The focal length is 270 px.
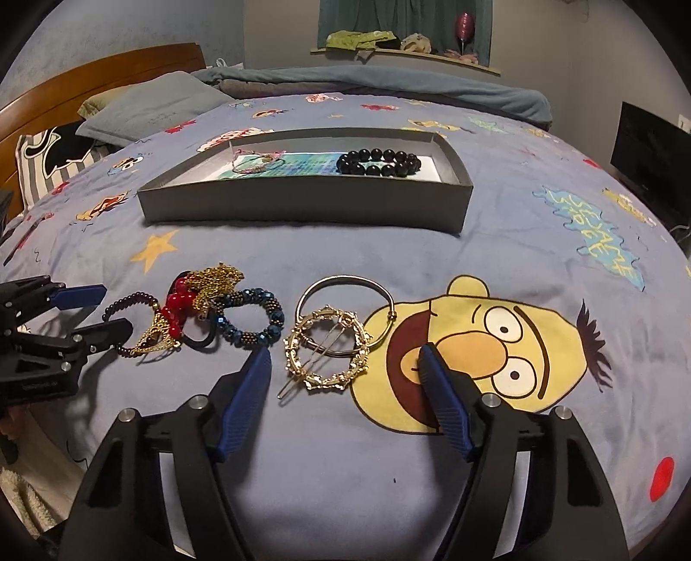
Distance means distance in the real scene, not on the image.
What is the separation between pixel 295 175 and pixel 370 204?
0.052m

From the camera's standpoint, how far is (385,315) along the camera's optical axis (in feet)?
0.429

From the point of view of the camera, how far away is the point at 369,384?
109mm

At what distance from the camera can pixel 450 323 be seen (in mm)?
125

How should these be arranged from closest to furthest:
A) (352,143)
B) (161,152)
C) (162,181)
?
(162,181)
(352,143)
(161,152)

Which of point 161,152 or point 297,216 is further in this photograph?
point 161,152

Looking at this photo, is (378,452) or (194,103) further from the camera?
(194,103)

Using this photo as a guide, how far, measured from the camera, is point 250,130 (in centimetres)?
48.0

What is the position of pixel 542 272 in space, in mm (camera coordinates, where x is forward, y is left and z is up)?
(132, -126, 7)

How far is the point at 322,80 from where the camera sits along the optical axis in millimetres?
951

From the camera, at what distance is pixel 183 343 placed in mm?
131

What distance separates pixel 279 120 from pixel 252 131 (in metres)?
0.119

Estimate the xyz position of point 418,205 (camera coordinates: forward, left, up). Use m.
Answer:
(0.158, -0.048, 0.049)

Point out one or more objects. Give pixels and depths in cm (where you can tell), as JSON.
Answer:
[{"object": "dark purple bead bracelet", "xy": [129, 302]}, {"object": "blue cartoon bedspread", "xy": [518, 241], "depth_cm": 16.2}, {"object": "silver bangle", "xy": [346, 302]}, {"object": "grey tray", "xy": [302, 203], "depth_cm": 17.3}, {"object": "wooden headboard", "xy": [87, 81]}, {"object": "blue bead bracelet", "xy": [253, 317]}]

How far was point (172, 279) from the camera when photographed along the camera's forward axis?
0.159m

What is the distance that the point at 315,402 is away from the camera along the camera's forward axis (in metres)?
0.107

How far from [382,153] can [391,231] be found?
0.169 meters

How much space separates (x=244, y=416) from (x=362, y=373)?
0.055m
